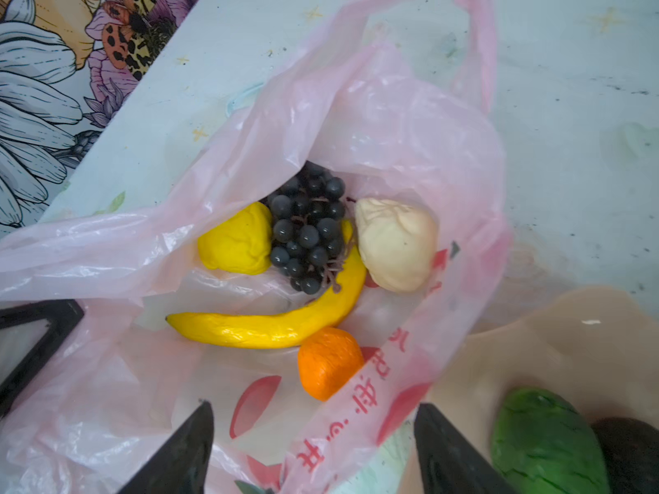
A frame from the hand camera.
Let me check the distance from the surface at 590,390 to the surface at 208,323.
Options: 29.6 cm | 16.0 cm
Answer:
29.6 cm
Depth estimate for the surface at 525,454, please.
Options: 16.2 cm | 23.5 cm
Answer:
16.2 cm
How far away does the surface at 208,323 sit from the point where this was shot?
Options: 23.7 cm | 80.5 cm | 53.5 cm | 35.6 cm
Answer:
23.7 cm
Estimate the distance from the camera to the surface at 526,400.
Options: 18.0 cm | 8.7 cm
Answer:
18.0 cm
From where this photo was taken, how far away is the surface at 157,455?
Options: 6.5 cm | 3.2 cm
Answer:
6.5 cm
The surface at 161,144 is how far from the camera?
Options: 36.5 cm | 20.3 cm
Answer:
36.5 cm
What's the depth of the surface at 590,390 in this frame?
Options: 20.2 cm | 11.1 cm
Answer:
20.2 cm
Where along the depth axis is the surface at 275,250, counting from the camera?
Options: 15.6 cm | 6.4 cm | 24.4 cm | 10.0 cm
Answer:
24.4 cm
